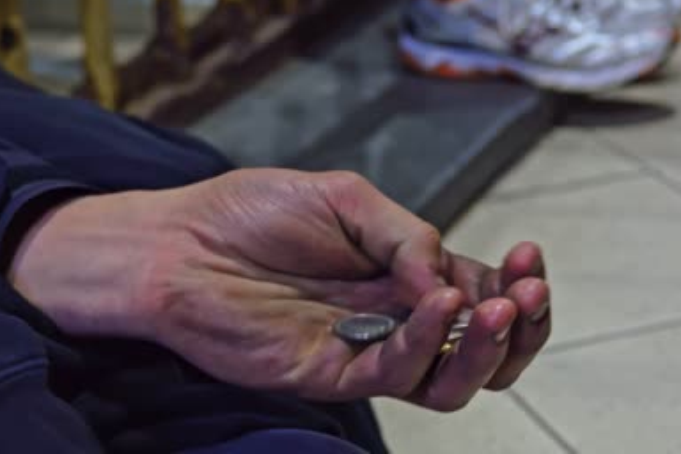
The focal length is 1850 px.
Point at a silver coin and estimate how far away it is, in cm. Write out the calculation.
Location: (364, 328)
Edges: (334, 330), (398, 323)
Apparent span = √((398 − 334)² + (330 − 323)²) = 64 px
Real span ≈ 2.3 cm
Distance = focal length × real span ÷ apparent span = 1850 × 2.3 ÷ 64 = 66.5 cm
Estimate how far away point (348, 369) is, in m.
0.654
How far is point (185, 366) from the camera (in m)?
0.670
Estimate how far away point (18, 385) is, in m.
0.586
